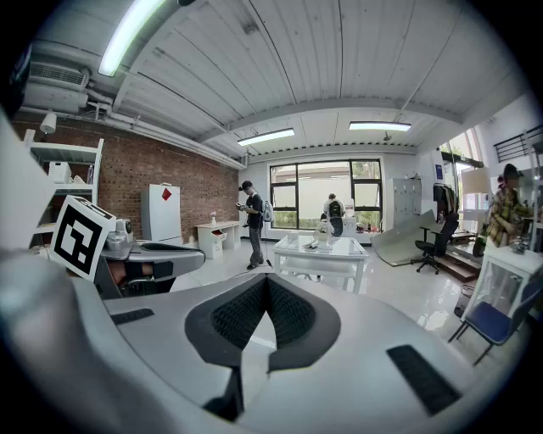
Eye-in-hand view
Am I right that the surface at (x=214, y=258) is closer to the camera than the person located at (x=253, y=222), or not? no
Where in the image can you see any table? (x=321, y=250)
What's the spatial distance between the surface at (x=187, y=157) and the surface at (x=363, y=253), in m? 3.51 m
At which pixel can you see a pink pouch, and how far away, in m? not found
